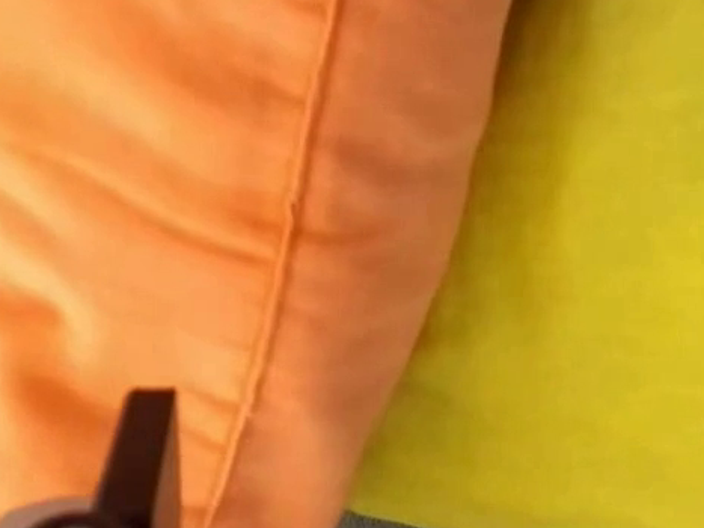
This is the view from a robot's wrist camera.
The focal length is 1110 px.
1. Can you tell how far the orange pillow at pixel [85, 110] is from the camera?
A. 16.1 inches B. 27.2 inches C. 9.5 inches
C
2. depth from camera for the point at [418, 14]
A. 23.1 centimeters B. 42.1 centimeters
A
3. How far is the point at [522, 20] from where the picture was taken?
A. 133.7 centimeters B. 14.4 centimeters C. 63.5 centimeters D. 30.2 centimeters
D
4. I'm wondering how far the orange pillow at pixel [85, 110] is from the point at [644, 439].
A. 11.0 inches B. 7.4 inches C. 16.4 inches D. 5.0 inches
B
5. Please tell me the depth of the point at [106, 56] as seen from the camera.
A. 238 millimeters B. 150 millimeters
A
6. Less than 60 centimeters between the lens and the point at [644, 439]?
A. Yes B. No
A
